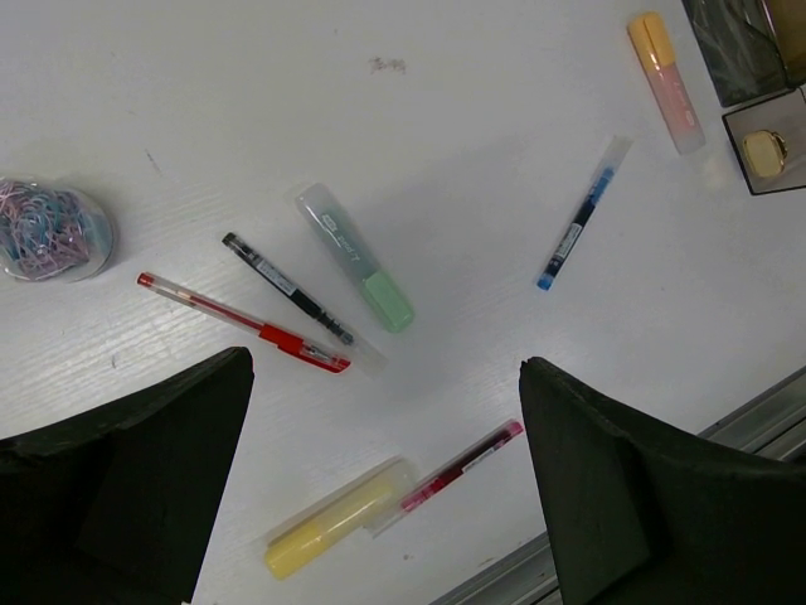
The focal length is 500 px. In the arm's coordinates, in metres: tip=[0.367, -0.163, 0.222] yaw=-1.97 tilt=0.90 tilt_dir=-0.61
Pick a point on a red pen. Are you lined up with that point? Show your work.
Red pen: pixel (290, 343)
Where the gripper would land if lowered vertically: (320, 327)
Error right in the picture ≈ -0.021 m
Error up in the picture ≈ -0.010 m
Picture right, in the arm's axes = (cos(yaw), sin(yaw)) = (cos(-1.97), sin(-1.97)) = (-0.389, -0.921)
Picture up, in the arm's axes = (-sin(yaw), cos(yaw)) = (0.921, -0.389)
Move = error right * picture right + error up * picture up = -0.021 * (-0.389, -0.921) + (-0.010) * (0.921, -0.389) = (-0.001, 0.023) m
Goal = tip + move = (0.367, -0.163) + (-0.001, 0.023) = (0.366, -0.140) m
Length of the move = sqrt((-0.001)^2 + 0.023^2) = 0.023 m
Lined up (within 0.02 m)? 0.023 >= 0.02, so no
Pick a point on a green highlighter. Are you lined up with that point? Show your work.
Green highlighter: pixel (317, 204)
Where the gripper would land if lowered vertically: (320, 327)
Error right in the picture ≈ -0.003 m
Error up in the picture ≈ 0.084 m
Picture right, in the arm's axes = (cos(yaw), sin(yaw)) = (cos(-1.97), sin(-1.97)) = (-0.389, -0.921)
Picture up, in the arm's axes = (-sin(yaw), cos(yaw)) = (0.921, -0.389)
Move = error right * picture right + error up * picture up = -0.003 * (-0.389, -0.921) + 0.084 * (0.921, -0.389) = (0.079, -0.030) m
Goal = tip + move = (0.367, -0.163) + (0.079, -0.030) = (0.446, -0.193) m
Length of the move = sqrt(0.079^2 + (-0.030)^2) = 0.085 m
Lined up (within 0.02 m)? 0.085 >= 0.02, so no
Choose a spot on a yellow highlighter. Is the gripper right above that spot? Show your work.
Yellow highlighter: pixel (300, 545)
Where the gripper would land if lowered vertically: (320, 327)
Error right in the picture ≈ -0.014 m
Error up in the picture ≈ -0.151 m
Picture right, in the arm's axes = (cos(yaw), sin(yaw)) = (cos(-1.97), sin(-1.97)) = (-0.389, -0.921)
Picture up, in the arm's axes = (-sin(yaw), cos(yaw)) = (0.921, -0.389)
Move = error right * picture right + error up * picture up = -0.014 * (-0.389, -0.921) + (-0.151) * (0.921, -0.389) = (-0.134, 0.072) m
Goal = tip + move = (0.367, -0.163) + (-0.134, 0.072) = (0.233, -0.091) m
Length of the move = sqrt((-0.134)^2 + 0.072^2) = 0.152 m
Lined up (within 0.02 m)? 0.152 >= 0.02, so no
